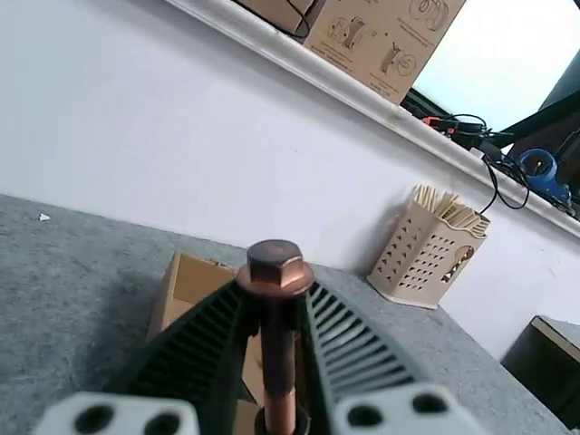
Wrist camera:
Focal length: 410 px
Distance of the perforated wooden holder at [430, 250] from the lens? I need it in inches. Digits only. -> 26.2
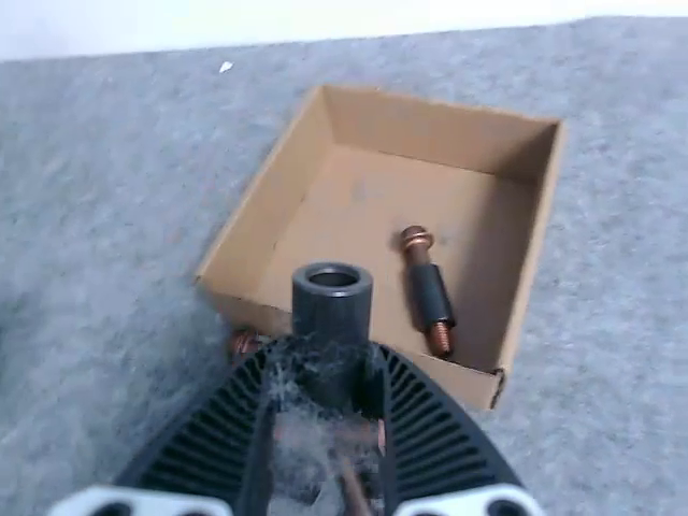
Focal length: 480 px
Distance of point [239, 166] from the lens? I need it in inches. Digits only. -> 13.7
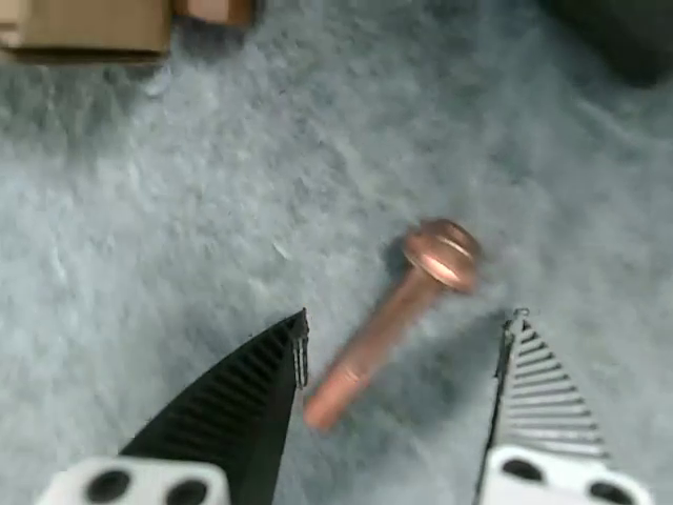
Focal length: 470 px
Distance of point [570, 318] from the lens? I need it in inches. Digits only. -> 5.0
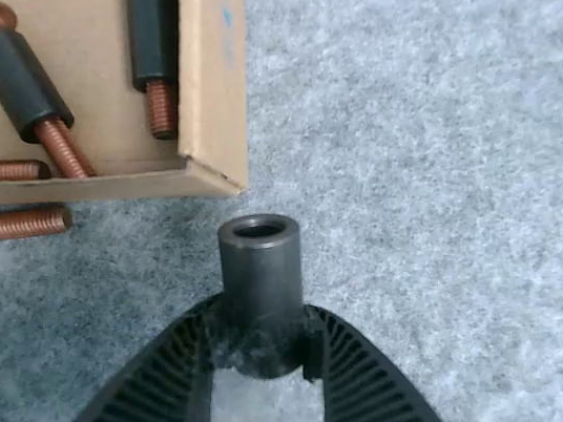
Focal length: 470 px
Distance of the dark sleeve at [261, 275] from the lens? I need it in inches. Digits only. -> 4.0
